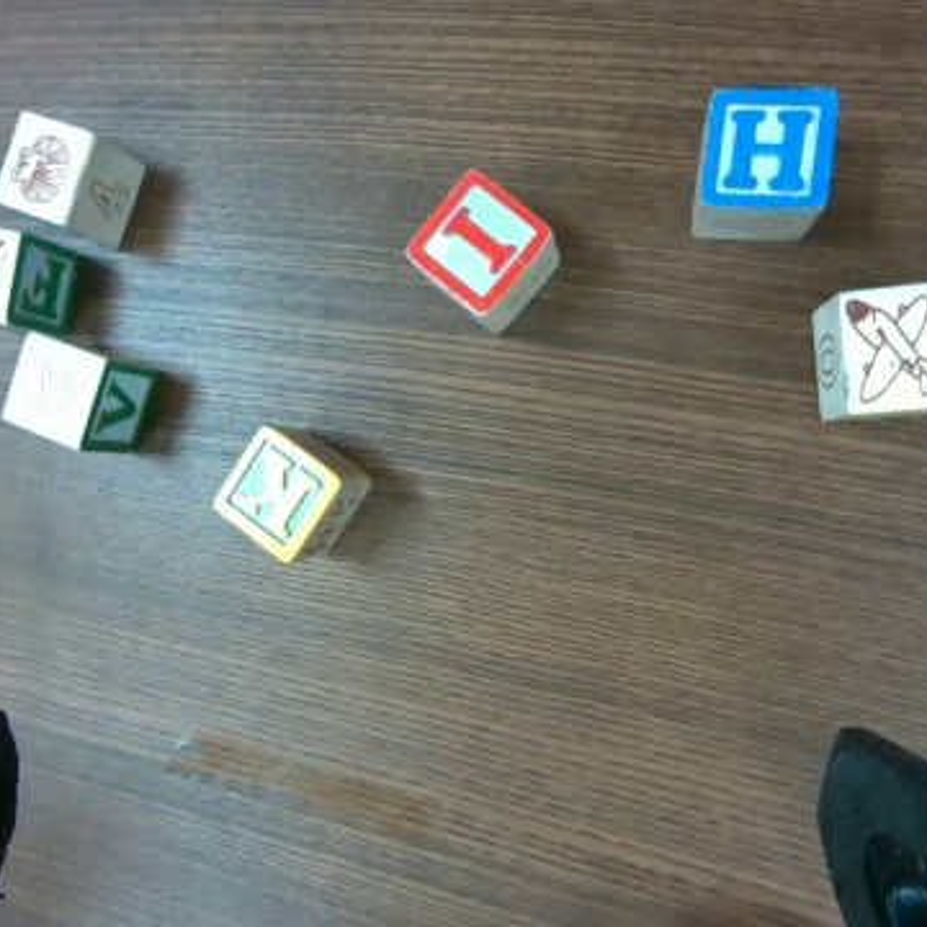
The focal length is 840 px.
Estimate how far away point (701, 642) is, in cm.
23.8
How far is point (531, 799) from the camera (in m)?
0.249
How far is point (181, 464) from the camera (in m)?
0.279
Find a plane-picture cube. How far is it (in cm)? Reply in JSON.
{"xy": [897, 348], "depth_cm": 20.0}
